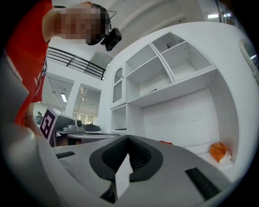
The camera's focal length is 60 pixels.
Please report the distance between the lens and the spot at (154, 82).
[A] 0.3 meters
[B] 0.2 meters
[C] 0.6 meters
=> [C] 0.6 meters
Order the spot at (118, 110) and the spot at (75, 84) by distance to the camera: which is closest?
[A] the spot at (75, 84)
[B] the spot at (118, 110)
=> [B] the spot at (118, 110)
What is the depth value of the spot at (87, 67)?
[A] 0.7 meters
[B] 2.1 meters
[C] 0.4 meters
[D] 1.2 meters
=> [B] 2.1 meters
